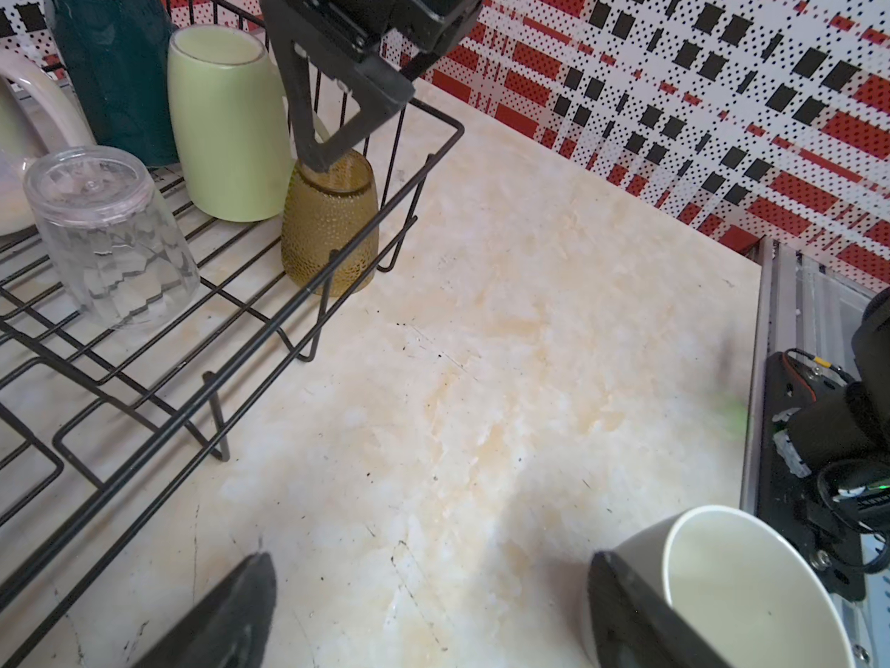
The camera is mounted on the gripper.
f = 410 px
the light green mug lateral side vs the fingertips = left
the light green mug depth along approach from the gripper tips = 9.6in
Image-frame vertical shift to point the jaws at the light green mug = up
